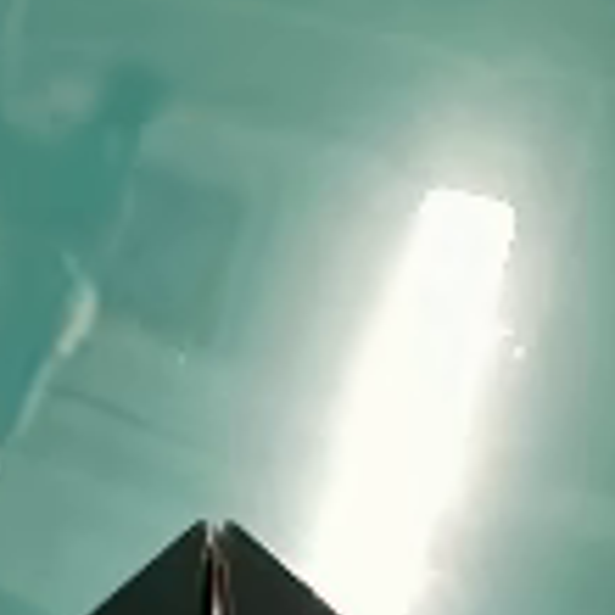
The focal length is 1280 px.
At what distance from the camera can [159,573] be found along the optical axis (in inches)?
5.78

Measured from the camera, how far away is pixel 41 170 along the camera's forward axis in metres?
0.40

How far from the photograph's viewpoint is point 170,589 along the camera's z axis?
0.467ft

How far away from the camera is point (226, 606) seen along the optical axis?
0.456 feet
